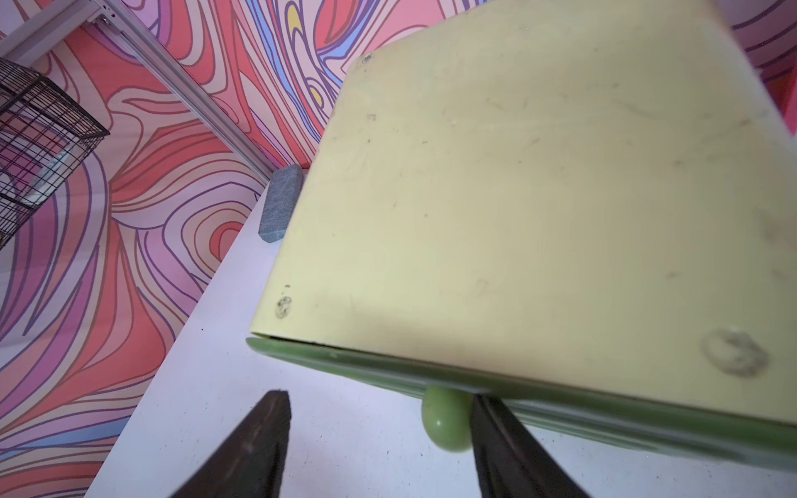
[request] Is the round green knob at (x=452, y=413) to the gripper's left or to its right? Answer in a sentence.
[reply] In this image, the round green knob at (x=452, y=413) sits on the gripper's right.
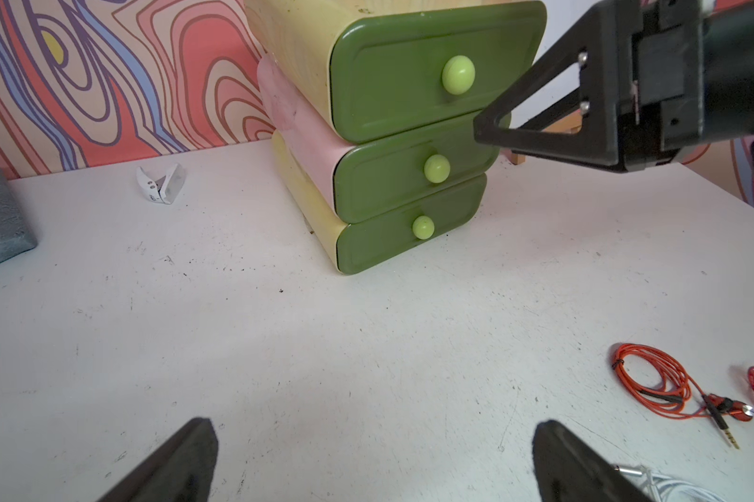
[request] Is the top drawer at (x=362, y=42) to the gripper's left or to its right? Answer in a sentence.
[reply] In this image, the top drawer at (x=362, y=42) sits on the gripper's left.
